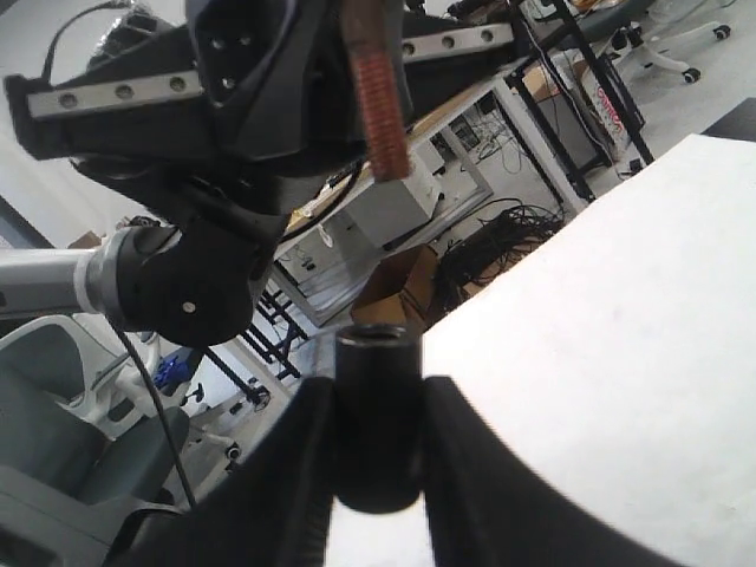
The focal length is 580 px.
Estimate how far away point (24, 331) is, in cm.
218.1
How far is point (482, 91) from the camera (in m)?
1.700
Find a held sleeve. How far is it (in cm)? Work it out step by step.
Location: (378, 425)
Edge pixels: (379, 324), (379, 513)
Apparent size = 513 - 324 = 189 px
Actual size ≈ 3.4 cm
Distance = focal length · actual size / apparent size = 580 · 3.4 / 189 = 10.4 cm
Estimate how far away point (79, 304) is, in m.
0.289
